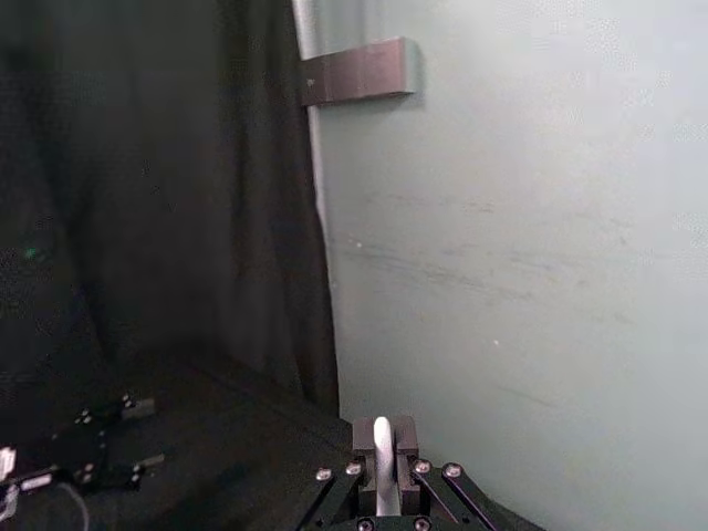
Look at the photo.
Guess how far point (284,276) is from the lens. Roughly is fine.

~1010 millimetres

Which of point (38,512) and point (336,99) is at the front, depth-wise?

point (38,512)

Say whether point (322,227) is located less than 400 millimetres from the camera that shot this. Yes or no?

no

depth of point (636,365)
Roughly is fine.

~635 millimetres

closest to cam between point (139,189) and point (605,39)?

point (605,39)

